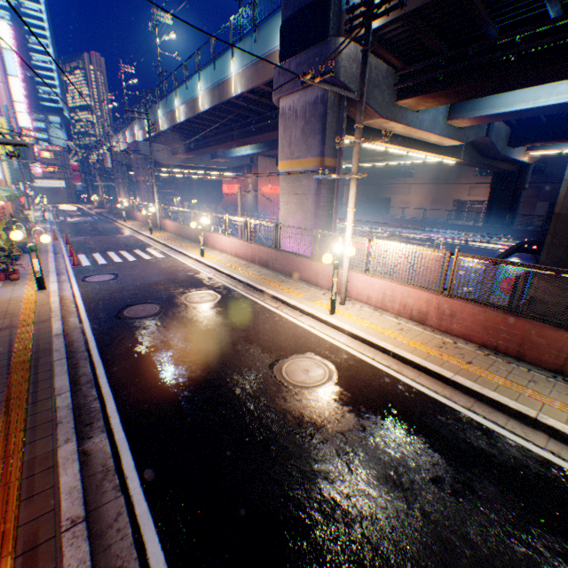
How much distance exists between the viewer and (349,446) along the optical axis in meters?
4.50

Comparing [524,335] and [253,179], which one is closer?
[524,335]

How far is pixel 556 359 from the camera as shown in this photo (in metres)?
6.06

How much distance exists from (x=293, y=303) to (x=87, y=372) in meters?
5.93

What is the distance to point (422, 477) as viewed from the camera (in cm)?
403

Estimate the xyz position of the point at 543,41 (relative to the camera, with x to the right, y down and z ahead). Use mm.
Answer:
(8355, -7812, 9141)

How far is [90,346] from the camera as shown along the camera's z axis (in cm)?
717

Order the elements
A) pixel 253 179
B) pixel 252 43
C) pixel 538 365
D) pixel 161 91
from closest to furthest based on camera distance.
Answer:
1. pixel 538 365
2. pixel 252 43
3. pixel 161 91
4. pixel 253 179

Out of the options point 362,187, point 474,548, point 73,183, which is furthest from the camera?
point 73,183

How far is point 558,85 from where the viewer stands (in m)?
13.0

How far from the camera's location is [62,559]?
113 inches

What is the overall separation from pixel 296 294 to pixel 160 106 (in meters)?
28.2

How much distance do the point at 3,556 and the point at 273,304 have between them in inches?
311

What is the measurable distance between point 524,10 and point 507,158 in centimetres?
1980

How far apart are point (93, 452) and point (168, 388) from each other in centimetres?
160

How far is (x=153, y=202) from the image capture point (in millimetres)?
37469

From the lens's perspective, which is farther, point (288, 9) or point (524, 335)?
point (288, 9)

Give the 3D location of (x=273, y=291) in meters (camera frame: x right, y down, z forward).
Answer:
(-0.39, 0.29, 10.88)

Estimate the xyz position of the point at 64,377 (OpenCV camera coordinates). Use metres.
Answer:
(-4.36, 1.86, 5.64)

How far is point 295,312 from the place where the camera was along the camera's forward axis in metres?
9.48

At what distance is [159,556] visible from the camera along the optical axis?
310cm

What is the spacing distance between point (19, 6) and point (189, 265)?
114 metres

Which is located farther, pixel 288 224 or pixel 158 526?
pixel 288 224
